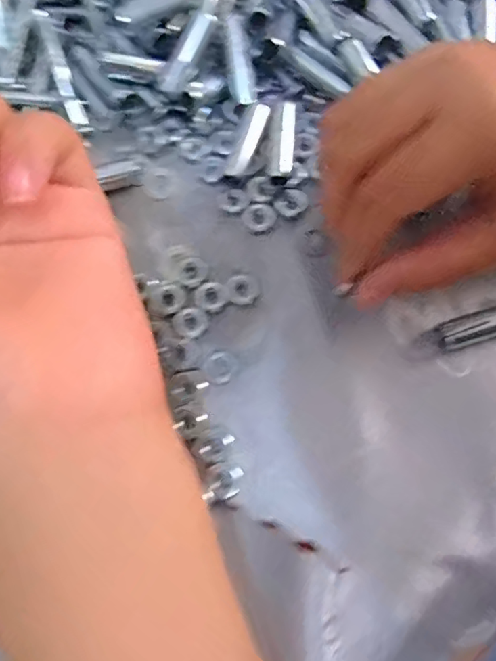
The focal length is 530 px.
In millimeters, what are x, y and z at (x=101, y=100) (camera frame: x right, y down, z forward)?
(-70, -110, 244)

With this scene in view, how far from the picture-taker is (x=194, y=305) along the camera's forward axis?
22.9 centimetres

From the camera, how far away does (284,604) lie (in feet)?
0.67

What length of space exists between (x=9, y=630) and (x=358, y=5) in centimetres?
27.0

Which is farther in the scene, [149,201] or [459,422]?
[149,201]

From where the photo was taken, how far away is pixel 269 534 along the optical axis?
0.21 metres

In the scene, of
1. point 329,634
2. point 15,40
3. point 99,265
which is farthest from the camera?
point 15,40

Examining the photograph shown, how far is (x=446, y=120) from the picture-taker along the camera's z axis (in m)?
0.15

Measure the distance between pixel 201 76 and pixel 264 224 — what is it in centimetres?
7.7

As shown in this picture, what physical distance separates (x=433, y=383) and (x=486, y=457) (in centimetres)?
3.4

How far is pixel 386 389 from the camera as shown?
8.83 inches

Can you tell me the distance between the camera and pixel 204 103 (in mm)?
245

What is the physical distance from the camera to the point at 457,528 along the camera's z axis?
211 millimetres

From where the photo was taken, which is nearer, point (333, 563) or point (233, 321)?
point (333, 563)

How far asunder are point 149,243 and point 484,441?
163 millimetres

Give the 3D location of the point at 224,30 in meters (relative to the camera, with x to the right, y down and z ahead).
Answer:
(-0.011, -0.136, 0.231)

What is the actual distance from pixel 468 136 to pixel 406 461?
12.6cm

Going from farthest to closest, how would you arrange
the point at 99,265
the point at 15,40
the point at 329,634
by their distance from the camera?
1. the point at 15,40
2. the point at 329,634
3. the point at 99,265

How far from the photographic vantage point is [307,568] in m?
0.21

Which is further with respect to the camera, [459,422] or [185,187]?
[185,187]

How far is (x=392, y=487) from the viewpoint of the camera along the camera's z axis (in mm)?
215

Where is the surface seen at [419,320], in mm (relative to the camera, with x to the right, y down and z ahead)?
(73, -5, 229)

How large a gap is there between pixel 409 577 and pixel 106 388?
0.15 m
